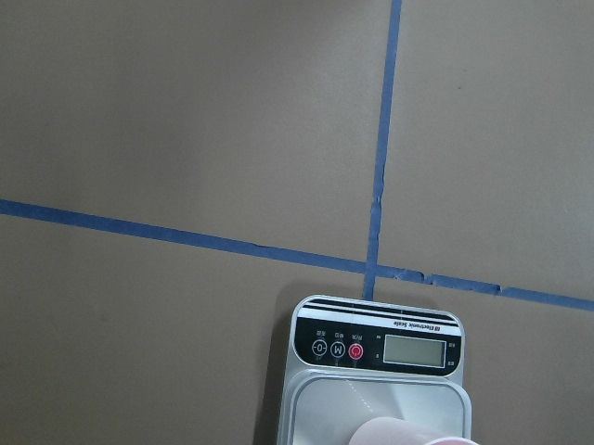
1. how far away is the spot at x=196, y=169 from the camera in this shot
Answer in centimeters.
Maybe 34.1 cm.
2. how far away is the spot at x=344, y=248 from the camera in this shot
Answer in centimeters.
Maybe 36.3 cm.
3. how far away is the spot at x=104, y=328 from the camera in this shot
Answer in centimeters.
Maybe 30.8 cm.
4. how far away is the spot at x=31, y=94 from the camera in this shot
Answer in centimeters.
Maybe 31.7 cm.
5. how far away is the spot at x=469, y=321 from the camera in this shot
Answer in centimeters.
Maybe 38.3 cm.
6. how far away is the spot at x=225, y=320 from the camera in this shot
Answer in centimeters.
Maybe 33.0 cm.
